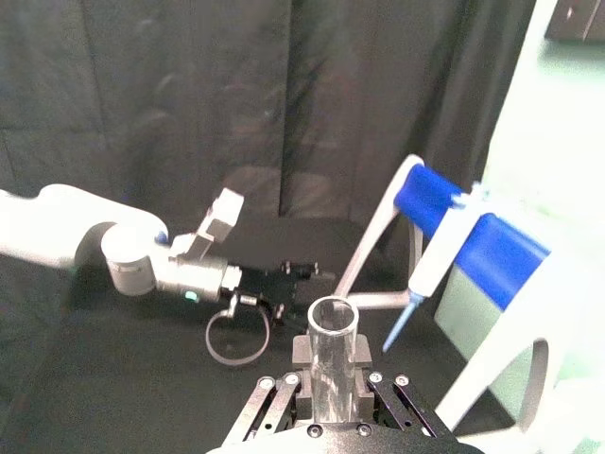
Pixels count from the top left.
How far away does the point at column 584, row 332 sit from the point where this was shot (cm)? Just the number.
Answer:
69.4
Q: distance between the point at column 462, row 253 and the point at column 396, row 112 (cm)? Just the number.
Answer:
51.5
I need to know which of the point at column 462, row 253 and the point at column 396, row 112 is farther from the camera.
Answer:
point at column 396, row 112
